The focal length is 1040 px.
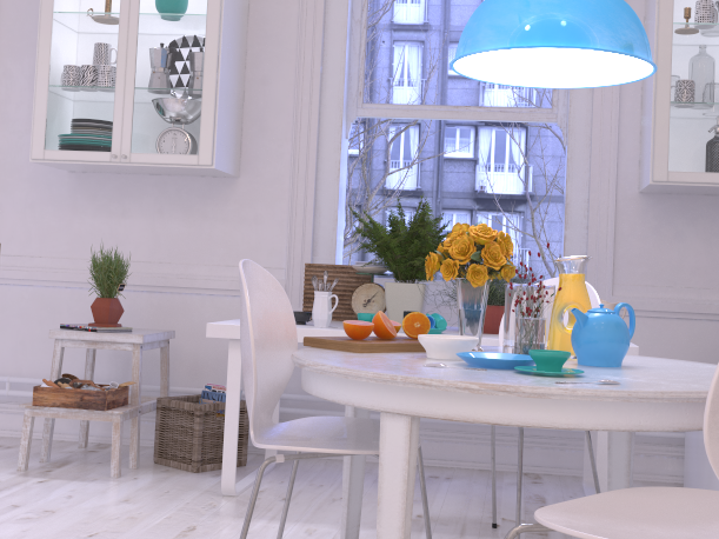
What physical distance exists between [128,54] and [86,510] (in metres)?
1.96

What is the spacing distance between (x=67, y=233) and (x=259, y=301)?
8.58ft

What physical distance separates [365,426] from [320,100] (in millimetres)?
2458

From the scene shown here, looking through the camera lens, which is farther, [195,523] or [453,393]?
[195,523]

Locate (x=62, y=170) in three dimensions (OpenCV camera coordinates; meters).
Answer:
(-1.39, -0.47, 4.92)

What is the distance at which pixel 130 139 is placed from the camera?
4.46 metres

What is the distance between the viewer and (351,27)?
4857mm

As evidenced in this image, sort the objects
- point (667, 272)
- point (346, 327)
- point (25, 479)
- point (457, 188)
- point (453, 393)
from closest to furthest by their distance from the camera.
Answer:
point (453, 393) < point (346, 327) < point (25, 479) < point (667, 272) < point (457, 188)

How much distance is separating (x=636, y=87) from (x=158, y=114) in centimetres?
208

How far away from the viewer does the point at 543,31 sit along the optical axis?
8.54ft

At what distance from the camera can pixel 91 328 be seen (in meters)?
4.29

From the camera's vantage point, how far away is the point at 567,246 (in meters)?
4.60

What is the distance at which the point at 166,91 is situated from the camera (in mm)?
4436

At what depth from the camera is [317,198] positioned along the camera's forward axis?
4.77 meters

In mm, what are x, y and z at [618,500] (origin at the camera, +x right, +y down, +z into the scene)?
(463, 413, 1871)

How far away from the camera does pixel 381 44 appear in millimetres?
4850

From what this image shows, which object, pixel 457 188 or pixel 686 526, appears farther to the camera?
pixel 457 188

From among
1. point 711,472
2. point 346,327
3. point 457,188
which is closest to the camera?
point 346,327

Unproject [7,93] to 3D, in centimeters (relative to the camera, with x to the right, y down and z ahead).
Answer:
(-166, -83, 497)

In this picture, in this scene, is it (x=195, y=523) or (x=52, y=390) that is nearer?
(x=195, y=523)

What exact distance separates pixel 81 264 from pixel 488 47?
2.81m

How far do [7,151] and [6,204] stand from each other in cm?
25

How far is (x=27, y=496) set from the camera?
12.1ft
